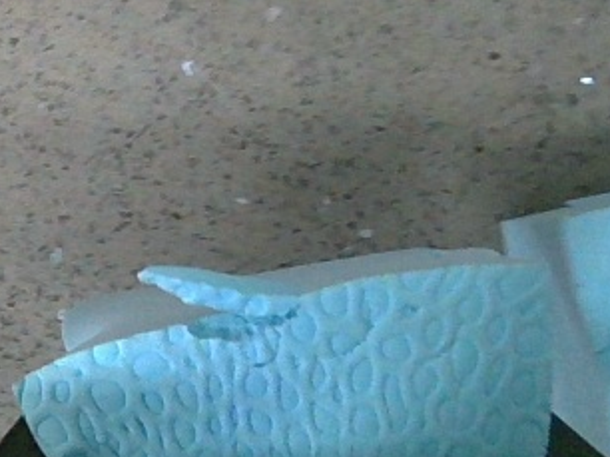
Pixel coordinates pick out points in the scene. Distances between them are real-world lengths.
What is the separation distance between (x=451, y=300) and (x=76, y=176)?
176 mm

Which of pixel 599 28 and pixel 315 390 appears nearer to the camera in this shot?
pixel 315 390

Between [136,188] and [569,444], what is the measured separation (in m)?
0.17

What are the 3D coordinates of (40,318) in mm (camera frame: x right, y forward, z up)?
(-79, 230, -27)

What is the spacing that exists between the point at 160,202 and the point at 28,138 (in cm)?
4.6

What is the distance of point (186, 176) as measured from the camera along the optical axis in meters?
0.23

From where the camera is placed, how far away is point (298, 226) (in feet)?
0.76

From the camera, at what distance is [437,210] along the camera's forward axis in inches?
9.12

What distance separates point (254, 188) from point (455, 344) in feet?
0.52

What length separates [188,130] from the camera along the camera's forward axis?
0.23 m

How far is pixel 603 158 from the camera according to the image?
0.758 ft

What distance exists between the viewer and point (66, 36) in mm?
237

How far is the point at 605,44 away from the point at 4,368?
0.644ft

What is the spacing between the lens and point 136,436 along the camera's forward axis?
0.08 meters

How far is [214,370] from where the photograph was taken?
78 millimetres

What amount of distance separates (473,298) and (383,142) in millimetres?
156

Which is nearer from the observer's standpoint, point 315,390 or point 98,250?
point 315,390

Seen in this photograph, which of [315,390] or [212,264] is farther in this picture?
[212,264]

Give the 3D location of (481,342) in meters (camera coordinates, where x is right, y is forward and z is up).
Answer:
(0.017, 0.080, -0.011)

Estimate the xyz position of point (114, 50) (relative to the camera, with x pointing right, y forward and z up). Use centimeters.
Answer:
(-5.8, 23.6, 5.4)

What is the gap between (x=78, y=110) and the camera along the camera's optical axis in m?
0.23
